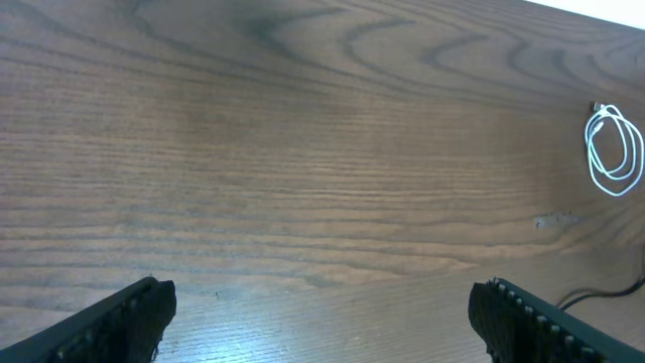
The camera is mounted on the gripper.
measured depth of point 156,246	0.27 meters
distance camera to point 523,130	0.43 meters
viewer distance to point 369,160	0.34 meters
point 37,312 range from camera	0.24 meters
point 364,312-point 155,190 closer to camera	point 155,190
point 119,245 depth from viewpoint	0.26 meters
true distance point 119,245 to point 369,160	0.24 meters
